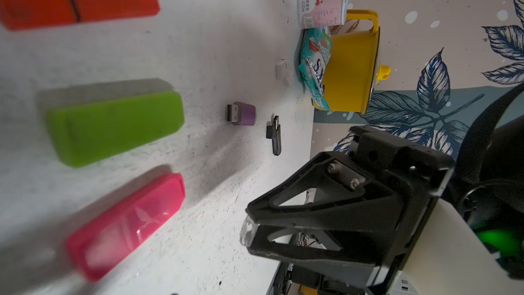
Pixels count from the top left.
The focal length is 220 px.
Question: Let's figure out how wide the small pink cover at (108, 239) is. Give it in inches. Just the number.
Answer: 0.8

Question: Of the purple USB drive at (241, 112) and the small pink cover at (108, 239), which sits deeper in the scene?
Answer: purple USB drive

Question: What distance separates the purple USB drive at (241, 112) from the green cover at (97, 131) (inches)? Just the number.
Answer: 4.7

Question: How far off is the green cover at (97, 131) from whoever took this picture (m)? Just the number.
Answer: 0.075

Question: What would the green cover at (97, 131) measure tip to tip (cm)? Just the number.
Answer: 5.5

